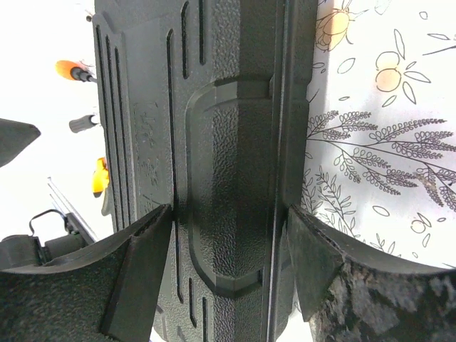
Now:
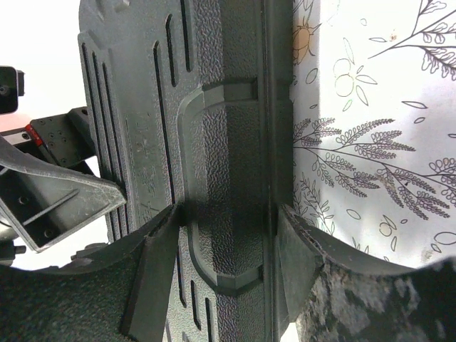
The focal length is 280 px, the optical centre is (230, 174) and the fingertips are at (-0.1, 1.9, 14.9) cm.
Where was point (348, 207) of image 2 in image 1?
[374, 204]
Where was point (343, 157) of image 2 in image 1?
[376, 153]
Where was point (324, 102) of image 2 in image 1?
[359, 95]
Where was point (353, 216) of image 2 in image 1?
[379, 213]
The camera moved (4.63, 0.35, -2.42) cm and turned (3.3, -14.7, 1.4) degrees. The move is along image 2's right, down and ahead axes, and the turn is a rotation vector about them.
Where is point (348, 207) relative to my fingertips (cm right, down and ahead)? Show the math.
Match in image 1: (374, 204)
Lens distortion: small
With the camera's turn undone = (374, 204) rotated by (-3.3, 14.7, -1.4) degrees = (484, 223)
Parallax in x = 484 − 348 = 136 px
Pixels from centre = 484 − 230 = 254 px
Depth = (focal length × move right − pixels from centre × move ahead) ÷ parallax = (280 × 4.63 − 254 × (-2.42)) ÷ 136 = (1296.4 − (-614.68)) ÷ 136 = 1911.08 ÷ 136 = 14.1 cm
Right of the camera = (x − centre x) × depth ÷ focal length = (348 − 230) × 14.1 ÷ 280 = 5.9 cm
Down from the camera = (y − centre y) × depth ÷ focal length = (207 − 174) × 14.1 ÷ 280 = 1.7 cm
Offset = (right, down, depth) − fingertips = (5.9, 1.7, 14.1) − (-0.1, 1.9, 14.9) = (6.0, -0.2, -0.8) cm
Is that point where the fingertips would close? no
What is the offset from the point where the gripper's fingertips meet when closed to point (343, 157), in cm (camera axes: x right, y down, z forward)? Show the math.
Match in image 1: (376, 153)
Lens distortion: small
With the camera's turn undone = (376, 153) rotated by (-3.3, 14.7, -1.4) degrees = (483, 161)
Parallax in x = 483 − 343 = 140 px
Pixels from centre = 483 − 230 = 253 px
Depth = (focal length × move right − pixels from centre × move ahead) ÷ parallax = (280 × 4.63 − 253 × (-2.42)) ÷ 140 = (1296.4 − (-612.26)) ÷ 140 = 1908.66 ÷ 140 = 13.6 cm
Right of the camera = (x − centre x) × depth ÷ focal length = (343 − 230) × 13.6 ÷ 280 = 5.5 cm
Down from the camera = (y − centre y) × depth ÷ focal length = (157 − 174) × 13.6 ÷ 280 = -0.8 cm
Offset = (right, down, depth) − fingertips = (5.5, -0.8, 13.6) − (-0.1, 1.9, 14.9) = (5.6, -2.7, -1.3) cm
Is that point where the fingertips would close? no
